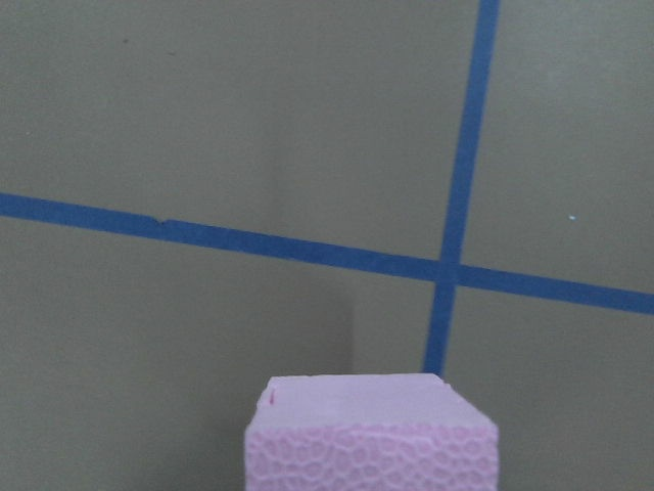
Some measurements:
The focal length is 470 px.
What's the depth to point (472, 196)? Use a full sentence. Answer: Seen from the camera, point (472, 196) lies at a depth of 22.2 centimeters.
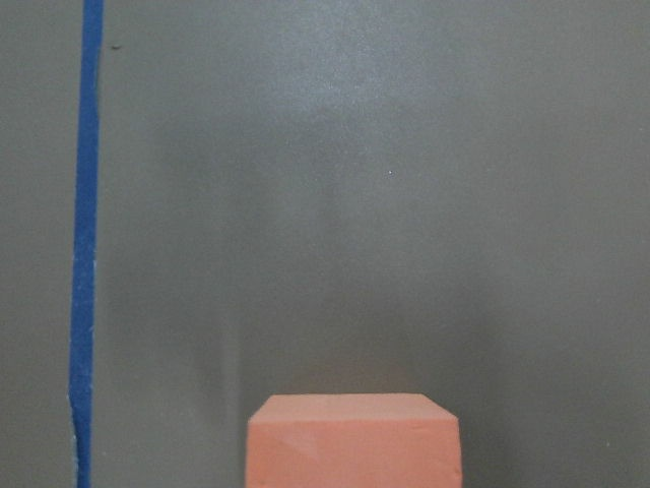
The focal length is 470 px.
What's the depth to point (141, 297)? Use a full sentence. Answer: Seen from the camera, point (141, 297) lies at a depth of 20.6 centimeters.
